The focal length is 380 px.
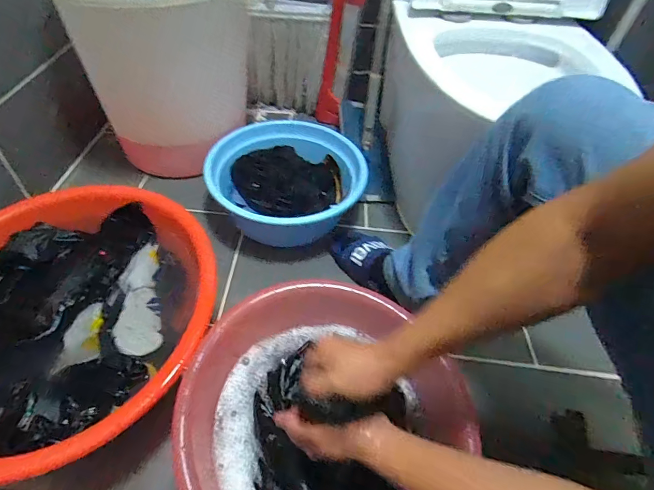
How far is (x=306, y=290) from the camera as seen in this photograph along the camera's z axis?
66.9 centimetres

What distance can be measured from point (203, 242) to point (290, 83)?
80.9 centimetres

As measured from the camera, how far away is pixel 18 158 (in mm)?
929

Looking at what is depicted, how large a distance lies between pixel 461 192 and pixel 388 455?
371mm

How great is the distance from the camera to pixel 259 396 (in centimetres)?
63.1

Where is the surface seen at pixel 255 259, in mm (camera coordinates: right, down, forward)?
(-167, 30, 874)

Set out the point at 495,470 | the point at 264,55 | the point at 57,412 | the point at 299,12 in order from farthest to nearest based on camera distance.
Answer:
1. the point at 264,55
2. the point at 299,12
3. the point at 57,412
4. the point at 495,470

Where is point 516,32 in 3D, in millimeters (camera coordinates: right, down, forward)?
(422, -483, 878)

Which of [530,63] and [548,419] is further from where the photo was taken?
[530,63]

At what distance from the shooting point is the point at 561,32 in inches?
34.66

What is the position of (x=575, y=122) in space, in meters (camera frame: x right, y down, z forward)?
(0.261, -0.133, 0.431)

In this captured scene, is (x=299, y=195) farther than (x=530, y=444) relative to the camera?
Yes

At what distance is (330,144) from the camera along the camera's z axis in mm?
1031

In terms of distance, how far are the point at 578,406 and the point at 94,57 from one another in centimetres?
126.0

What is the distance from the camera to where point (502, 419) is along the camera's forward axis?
74.2 cm

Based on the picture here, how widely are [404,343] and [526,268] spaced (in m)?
0.141

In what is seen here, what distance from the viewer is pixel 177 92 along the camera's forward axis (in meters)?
1.040

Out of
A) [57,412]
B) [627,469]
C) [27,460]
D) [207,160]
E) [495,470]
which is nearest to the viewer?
[495,470]

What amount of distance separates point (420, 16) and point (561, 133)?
23.16 inches

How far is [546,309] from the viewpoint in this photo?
400 millimetres

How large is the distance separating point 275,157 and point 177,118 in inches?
16.39

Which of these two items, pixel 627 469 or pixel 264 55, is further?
pixel 264 55

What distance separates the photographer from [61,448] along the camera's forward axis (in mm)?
471
